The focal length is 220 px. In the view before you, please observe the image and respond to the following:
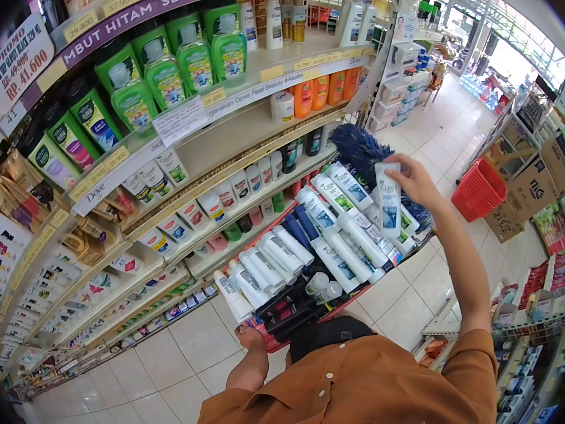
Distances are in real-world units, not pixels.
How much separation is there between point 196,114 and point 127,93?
0.495 feet

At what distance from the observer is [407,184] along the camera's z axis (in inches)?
14.18

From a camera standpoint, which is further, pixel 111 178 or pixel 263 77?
pixel 263 77

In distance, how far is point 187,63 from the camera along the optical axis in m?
0.291

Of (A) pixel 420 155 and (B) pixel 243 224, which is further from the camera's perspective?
(A) pixel 420 155

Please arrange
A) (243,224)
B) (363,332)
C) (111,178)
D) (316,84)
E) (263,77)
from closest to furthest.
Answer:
(111,178) < (263,77) < (363,332) < (316,84) < (243,224)

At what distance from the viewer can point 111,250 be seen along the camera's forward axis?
433 millimetres

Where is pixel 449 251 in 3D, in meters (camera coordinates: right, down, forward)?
(0.303, 0.071, 0.305)

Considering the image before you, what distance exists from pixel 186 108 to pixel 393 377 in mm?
535

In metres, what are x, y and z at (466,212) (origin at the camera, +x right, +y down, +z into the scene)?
(1.530, -0.001, 1.330)

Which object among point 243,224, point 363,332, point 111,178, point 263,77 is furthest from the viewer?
point 243,224

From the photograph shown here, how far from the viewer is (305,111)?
59.4cm

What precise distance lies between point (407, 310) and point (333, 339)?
106.4 cm

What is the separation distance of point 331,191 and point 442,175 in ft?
5.644

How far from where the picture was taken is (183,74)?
0.306 m

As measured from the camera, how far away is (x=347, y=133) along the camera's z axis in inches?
23.57

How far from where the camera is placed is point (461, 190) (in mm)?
1301

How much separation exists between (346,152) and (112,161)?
601 mm

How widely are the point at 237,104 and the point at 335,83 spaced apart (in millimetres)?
360

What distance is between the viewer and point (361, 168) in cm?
59.4

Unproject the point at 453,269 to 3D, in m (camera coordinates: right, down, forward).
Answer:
(0.316, 0.104, 0.298)

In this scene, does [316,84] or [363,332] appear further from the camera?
[316,84]

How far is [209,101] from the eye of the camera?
355 millimetres
